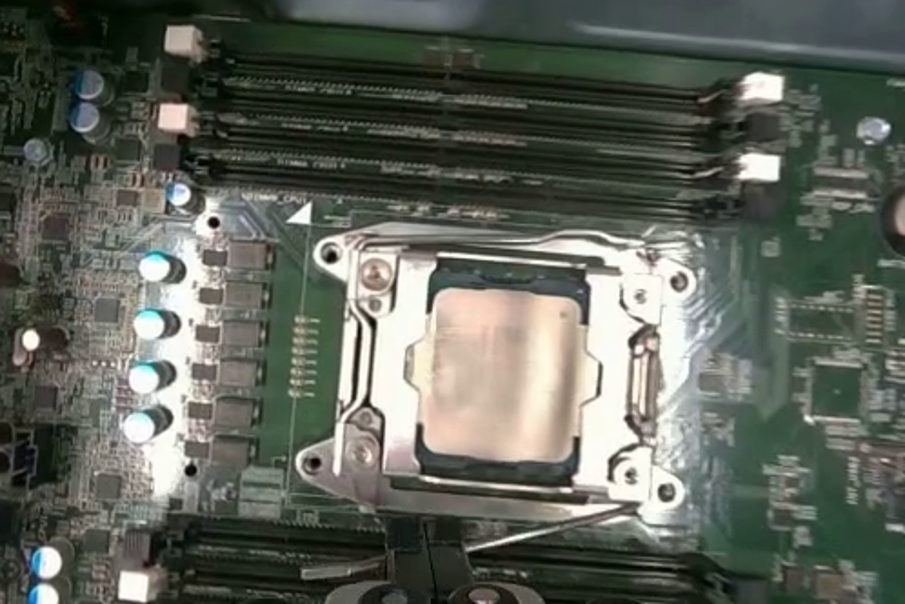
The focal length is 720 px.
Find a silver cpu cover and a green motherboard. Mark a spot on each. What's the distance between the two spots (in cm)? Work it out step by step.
Silver cpu cover: pixel (484, 386), depth ≈ 18.5 cm
Green motherboard: pixel (811, 435), depth ≈ 19.2 cm
Gap in the image plane ≈ 9.1 cm
Depth gap = 19.2 - 18.5 = 0.7 cm
Distance = sqrt(gap in the image plane^2 + depth gap^2) = sqrt(9.1^2 + 0.7^2) = 9.1 cm
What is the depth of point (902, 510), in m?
0.19
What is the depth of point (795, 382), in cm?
19.3
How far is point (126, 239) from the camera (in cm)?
19.3
